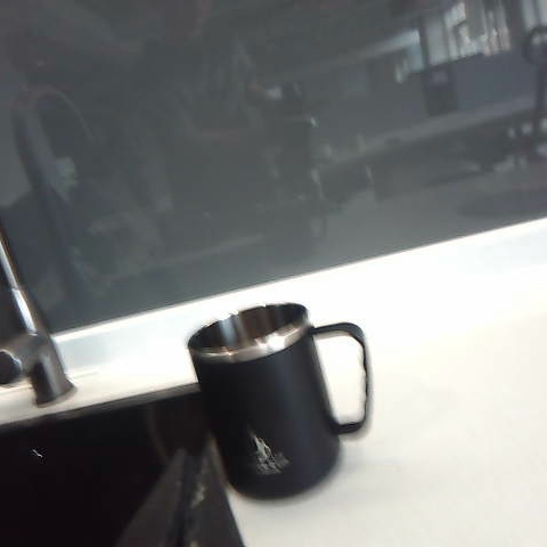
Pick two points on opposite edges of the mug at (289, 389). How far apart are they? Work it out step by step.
Real span ~ 12.1 cm
Edges: (266, 305), (315, 483)
Apparent span = sqrt((315 - 266)**2 + (483 - 305)**2) = 185 px
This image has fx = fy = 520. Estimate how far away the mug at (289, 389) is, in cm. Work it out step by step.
Distance from the camera = focal length * real span / apparent span = 520 * 12.1 / 185 = 34.0 cm
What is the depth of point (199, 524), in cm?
7.8
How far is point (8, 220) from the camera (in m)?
0.655
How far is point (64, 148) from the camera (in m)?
0.626
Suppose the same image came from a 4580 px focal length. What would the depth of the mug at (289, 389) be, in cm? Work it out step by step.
Distance from the camera = focal length * real span / apparent span = 4580 * 12.1 / 185 = 299.6 cm
